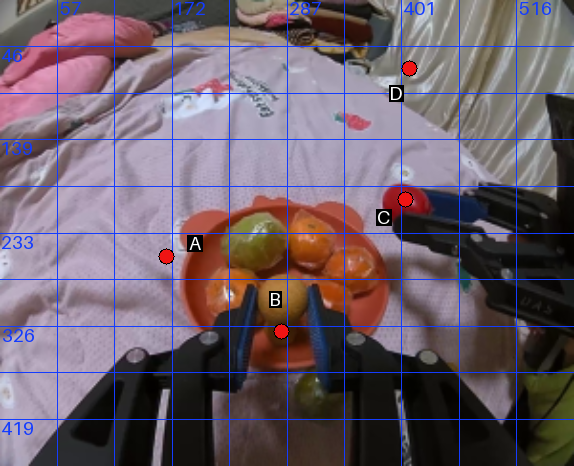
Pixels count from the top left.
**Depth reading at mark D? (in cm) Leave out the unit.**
104.6

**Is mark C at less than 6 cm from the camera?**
No

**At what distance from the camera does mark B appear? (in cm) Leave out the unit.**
13.5

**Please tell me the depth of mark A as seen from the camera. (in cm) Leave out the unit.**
17.4

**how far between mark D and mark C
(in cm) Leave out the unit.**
146.5

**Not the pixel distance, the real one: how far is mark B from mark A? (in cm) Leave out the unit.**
10.7

